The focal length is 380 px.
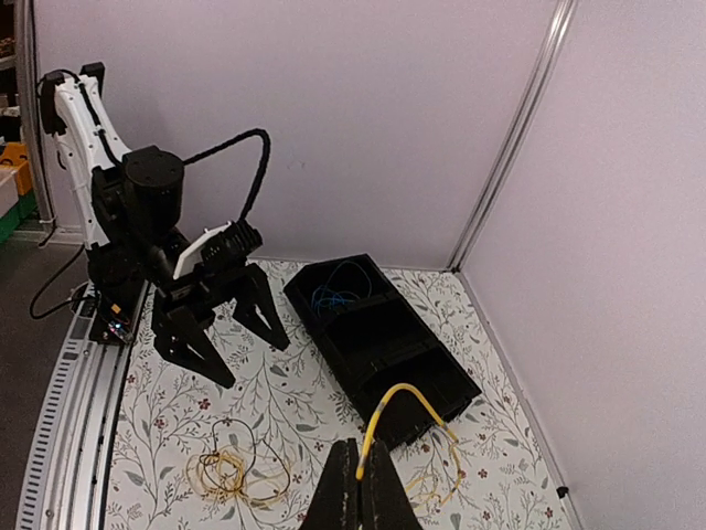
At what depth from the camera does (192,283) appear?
12.59 inches

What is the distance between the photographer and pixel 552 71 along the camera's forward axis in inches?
25.28

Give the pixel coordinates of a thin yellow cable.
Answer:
(404,387)

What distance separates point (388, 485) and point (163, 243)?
1.117ft

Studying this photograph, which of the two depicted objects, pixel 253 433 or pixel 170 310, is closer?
pixel 170 310

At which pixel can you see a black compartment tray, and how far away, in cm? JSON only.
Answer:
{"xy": [386, 337], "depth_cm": 71.0}

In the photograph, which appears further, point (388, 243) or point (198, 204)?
point (388, 243)

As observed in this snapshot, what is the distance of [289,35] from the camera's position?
576mm

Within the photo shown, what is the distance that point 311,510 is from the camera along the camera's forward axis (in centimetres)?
6.2

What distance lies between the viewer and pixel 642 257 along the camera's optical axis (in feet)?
1.503

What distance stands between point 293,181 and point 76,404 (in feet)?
1.931

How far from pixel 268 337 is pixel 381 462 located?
1.007 ft

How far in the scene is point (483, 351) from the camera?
2.422 feet

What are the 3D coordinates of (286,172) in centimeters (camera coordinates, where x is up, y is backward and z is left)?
(18.4, -75.2, 14.1)

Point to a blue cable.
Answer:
[334, 296]

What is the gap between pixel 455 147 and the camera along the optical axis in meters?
0.774

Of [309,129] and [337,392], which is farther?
[309,129]

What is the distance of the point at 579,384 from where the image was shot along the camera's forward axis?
553 mm

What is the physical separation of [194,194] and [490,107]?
2.157 feet

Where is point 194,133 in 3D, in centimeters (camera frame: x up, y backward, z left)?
(25.2, -66.0, 31.1)
